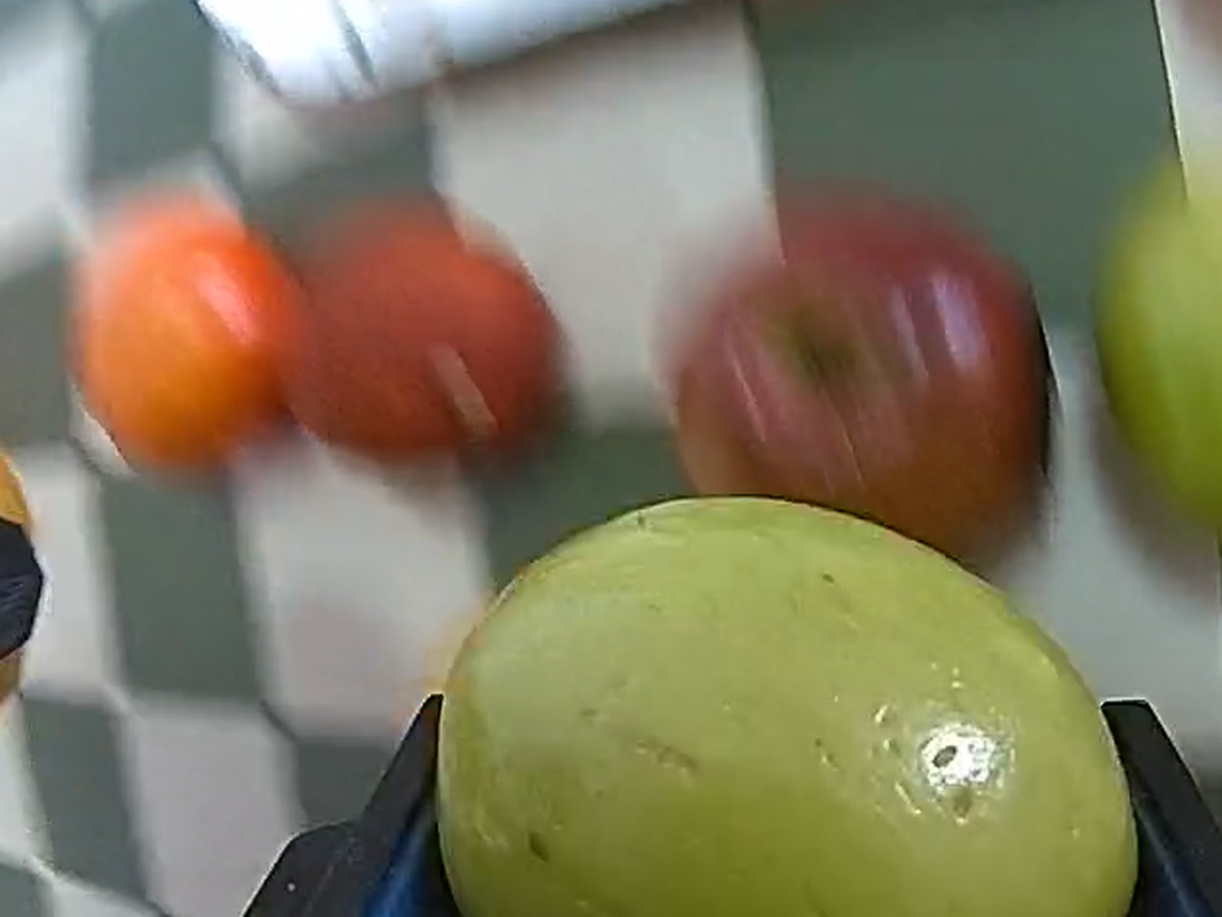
Placing cropped thumbnails of the red apple and the red-brown citrus side by side in their original left-to-right order, which would be at the left end, the red-brown citrus or the red apple?
The red-brown citrus
Printing this photo line by line beginning at the top, would the red apple start printing earlier than the smooth green fruit at (756, 766)?
Yes
Cutting the print down the middle and keeping only the right piece, would you still have most of the red-brown citrus?
No
If this image were projected onto a see-through screen, is the red apple on the left or right for viewers on the projector's side?
Right
Towing the red-brown citrus and the smooth green fruit at (756, 766) away from the lens together, is the smooth green fruit at (756, 766) the trailing one?
Yes
